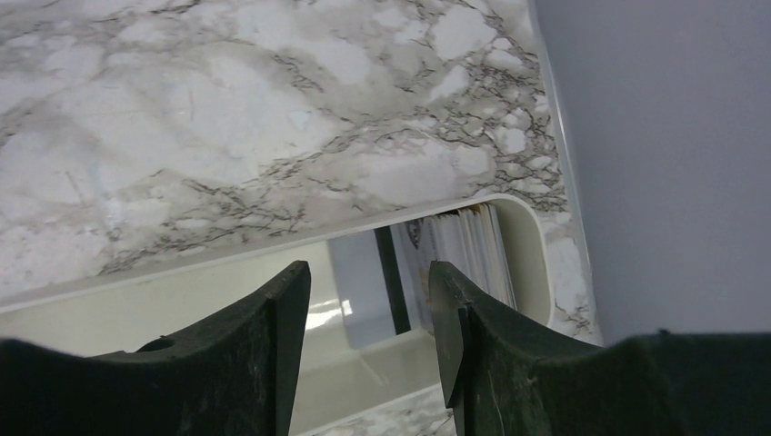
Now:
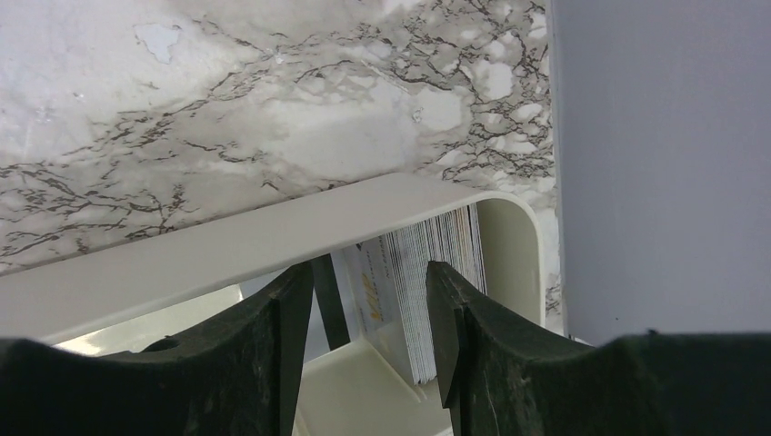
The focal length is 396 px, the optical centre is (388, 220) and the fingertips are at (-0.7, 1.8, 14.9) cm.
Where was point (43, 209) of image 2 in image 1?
[228, 214]
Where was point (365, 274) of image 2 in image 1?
[421, 268]
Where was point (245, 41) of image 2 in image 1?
[345, 118]
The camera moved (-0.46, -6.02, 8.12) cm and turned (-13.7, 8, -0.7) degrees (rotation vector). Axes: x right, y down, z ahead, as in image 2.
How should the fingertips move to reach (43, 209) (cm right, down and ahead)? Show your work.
In image 1: (228, 214)
Lens distortion: small
Corrected for the turn = (228, 214) rotated by (13.7, -8, 0.7) degrees = (153, 110)
Parallax in x = 153 - 43 = 110 px
Pixels from centre = 153 - 388 = -235 px
Depth = (focal length * move right - pixels from centre * move ahead) / parallax = (396 * (-0.46) - (-235) * 8.12) / 110 = (-182.16 - (-1908.2)) / 110 = 1726.04 / 110 = 15.7 cm
Right of the camera ~ -13.9 cm
Down from the camera ~ -0.5 cm
Offset = (right, down, depth) - fingertips = (-13.9, -0.5, 15.7) - (-0.7, 1.8, 14.9) = (-13.2, -2.3, 0.8) cm
If I closed now, would that point be between the fingertips? no
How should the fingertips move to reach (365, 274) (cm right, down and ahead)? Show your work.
In image 1: (421, 268)
Lens distortion: small
Corrected for the turn = (421, 268) rotated by (13.7, -8, 0.7) degrees = (365, 173)
Parallax in y = 173 - 274 = -101 px
Pixels from centre = 173 - 220 = -47 px
Depth = (focal length * move down - pixels from centre * move ahead) / parallax = (396 * (-6.02) - (-47) * 8.12) / (-101) = (-2383.92 - (-381.64)) / (-101) = -2002.28 / (-101) = 19.8 cm
Right of the camera = (x - centre x) * depth / focal length = (365 - 388) * 19.8 / 396 = -1.2 cm
Down from the camera = (y - centre y) * depth / focal length = (274 - 220) * 19.8 / 396 = 2.7 cm
Offset = (right, down, depth) - fingertips = (-1.2, 2.7, 19.8) - (-0.7, 1.8, 14.9) = (-0.5, 0.9, 4.9) cm
If I closed now, would that point be between the fingertips? no
